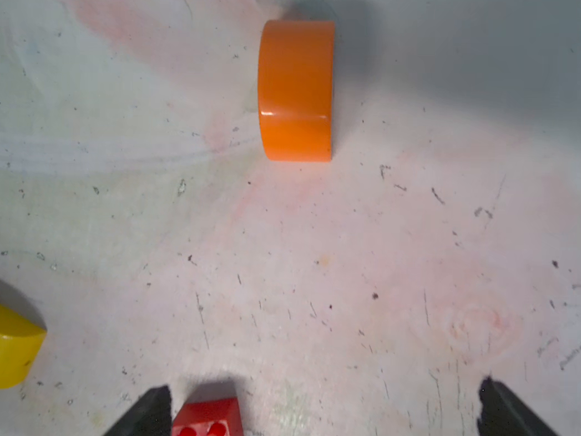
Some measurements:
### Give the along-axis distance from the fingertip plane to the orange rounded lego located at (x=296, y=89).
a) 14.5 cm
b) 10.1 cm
b

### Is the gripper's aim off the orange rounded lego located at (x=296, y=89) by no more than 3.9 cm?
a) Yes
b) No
b

